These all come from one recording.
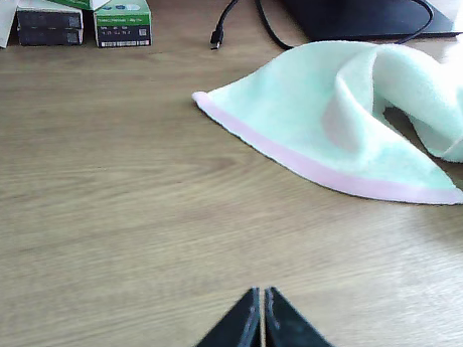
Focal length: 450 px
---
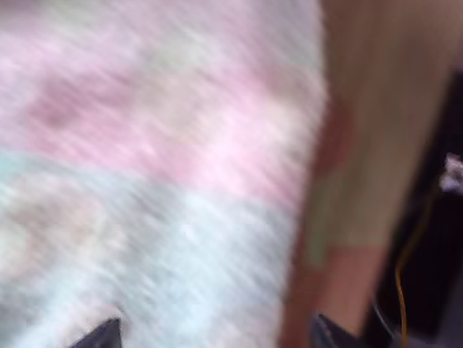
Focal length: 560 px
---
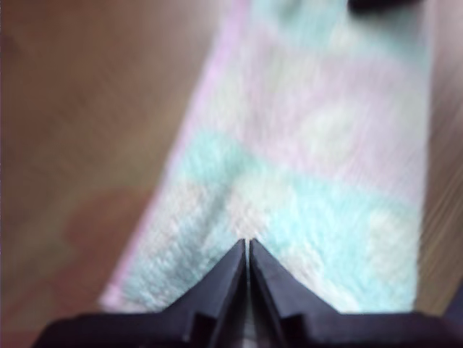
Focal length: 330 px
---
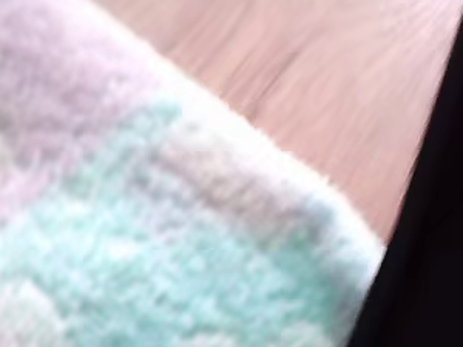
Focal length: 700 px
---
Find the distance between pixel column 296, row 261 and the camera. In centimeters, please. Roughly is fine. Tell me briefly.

Roughly 15 centimetres from the viewpoint.

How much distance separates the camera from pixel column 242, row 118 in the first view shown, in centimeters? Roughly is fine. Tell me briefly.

Somewhere near 37 centimetres.

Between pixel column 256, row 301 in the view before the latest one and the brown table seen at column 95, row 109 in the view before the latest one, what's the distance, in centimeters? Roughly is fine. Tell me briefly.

About 14 centimetres apart.

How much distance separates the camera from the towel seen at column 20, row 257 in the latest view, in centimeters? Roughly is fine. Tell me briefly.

About 14 centimetres from the camera.

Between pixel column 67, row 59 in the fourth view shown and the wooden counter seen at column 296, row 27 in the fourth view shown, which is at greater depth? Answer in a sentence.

The wooden counter seen at column 296, row 27 in the fourth view shown lies farther out.

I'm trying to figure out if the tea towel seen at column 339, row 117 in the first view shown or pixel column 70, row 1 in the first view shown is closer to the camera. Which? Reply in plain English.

Looks like the tea towel seen at column 339, row 117 in the first view shown.

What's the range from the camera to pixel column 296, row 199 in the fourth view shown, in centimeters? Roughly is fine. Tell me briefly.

Close to 16 centimetres.

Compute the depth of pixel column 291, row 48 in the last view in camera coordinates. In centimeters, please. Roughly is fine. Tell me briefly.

Roughly 19 centimetres from the viewpoint.

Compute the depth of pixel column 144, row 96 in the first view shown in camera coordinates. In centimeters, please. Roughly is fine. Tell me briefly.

It's roughly 39 centimetres from the lens.

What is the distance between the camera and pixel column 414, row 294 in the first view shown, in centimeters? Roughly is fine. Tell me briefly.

It's 24 centimetres away.

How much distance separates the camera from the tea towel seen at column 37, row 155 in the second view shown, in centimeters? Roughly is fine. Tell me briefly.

Depth: 17 centimetres.

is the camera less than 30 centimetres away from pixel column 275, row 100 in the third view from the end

Yep

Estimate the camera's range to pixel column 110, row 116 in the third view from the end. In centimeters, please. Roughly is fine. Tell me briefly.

Around 17 centimetres.

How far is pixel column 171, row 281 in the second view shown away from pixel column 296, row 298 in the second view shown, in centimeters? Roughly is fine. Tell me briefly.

About 4 centimetres, straight-line.

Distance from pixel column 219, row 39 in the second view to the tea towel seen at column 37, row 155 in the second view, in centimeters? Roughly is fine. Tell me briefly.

Estimated: 7 centimetres.

